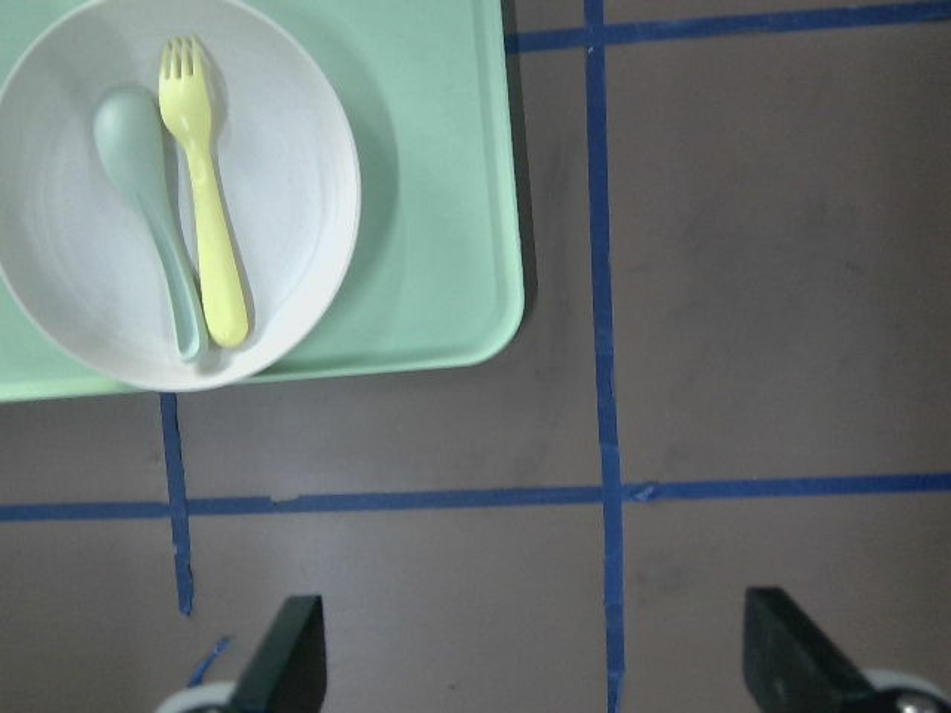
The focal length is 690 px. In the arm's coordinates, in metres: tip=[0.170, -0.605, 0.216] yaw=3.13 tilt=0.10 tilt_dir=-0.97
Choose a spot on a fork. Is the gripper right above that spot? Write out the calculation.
Fork: at (183, 85)
Spot straight below the gripper: (528, 456)
Error right in the image ≈ -0.171 m
Error up in the image ≈ 0.196 m
Image right, in the arm's axes = (cos(yaw), sin(yaw)) = (cos(3.13), sin(3.13)) = (-1.000, 0.012)
Image up, in the arm's axes = (-sin(yaw), cos(yaw)) = (-0.012, -1.000)
Move = error right · image right + error up · image up = -0.171 · (-1.000, 0.012) + 0.196 · (-0.012, -1.000) = (0.169, -0.198) m
New position = tip + move = (0.170, -0.605) + (0.169, -0.198) = (0.339, -0.803) m
Distance to move = √(0.169² + (-0.198)²) = 0.260 m
Lined up (within 0.02 m)? 0.260 ≥ 0.02, so no
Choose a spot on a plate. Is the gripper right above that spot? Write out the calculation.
Plate: at (80, 266)
Spot straight below the gripper: (528, 456)
Error right in the image ≈ -0.245 m
Error up in the image ≈ 0.109 m
Image right, in the arm's axes = (cos(yaw), sin(yaw)) = (cos(3.13), sin(3.13)) = (-1.000, 0.012)
Image up, in the arm's axes = (-sin(yaw), cos(yaw)) = (-0.012, -1.000)
Move = error right · image right + error up · image up = -0.245 · (-1.000, 0.012) + 0.109 · (-0.012, -1.000) = (0.244, -0.112) m
New position = tip + move = (0.170, -0.605) + (0.244, -0.112) = (0.414, -0.717) m
Distance to move = √(0.244² + (-0.112)²) = 0.268 m
Lined up (within 0.02 m)? 0.268 ≥ 0.02, so no
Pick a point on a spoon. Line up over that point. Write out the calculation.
Spoon: at (127, 127)
Spot straight below the gripper: (528, 456)
Error right in the image ≈ -0.202 m
Error up in the image ≈ 0.177 m
Image right, in the arm's axes = (cos(yaw), sin(yaw)) = (cos(3.13), sin(3.13)) = (-1.000, 0.012)
Image up, in the arm's axes = (-sin(yaw), cos(yaw)) = (-0.012, -1.000)
Move = error right · image right + error up · image up = -0.202 · (-1.000, 0.012) + 0.177 · (-0.012, -1.000) = (0.200, -0.179) m
New position = tip + move = (0.170, -0.605) + (0.200, -0.179) = (0.370, -0.784) m
Distance to move = √(0.200² + (-0.179)²) = 0.268 m
Lined up to begin with (within 0.02 m)? 0.268 ≥ 0.02, so no
